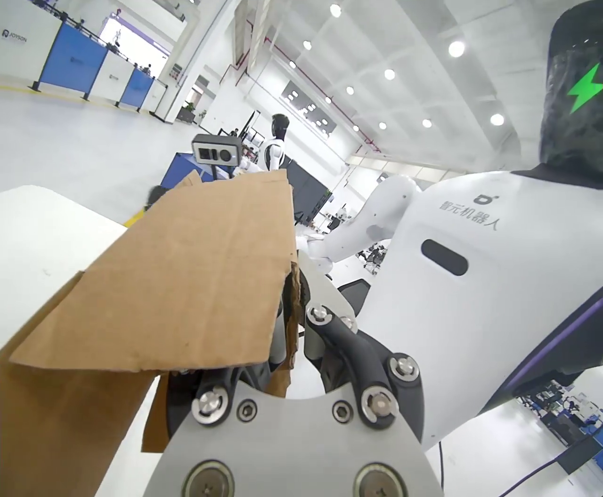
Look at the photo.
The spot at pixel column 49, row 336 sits 5 cm from the camera.
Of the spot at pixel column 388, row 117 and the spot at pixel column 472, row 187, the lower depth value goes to the spot at pixel column 472, row 187.
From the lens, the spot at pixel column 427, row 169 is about 602 cm away.
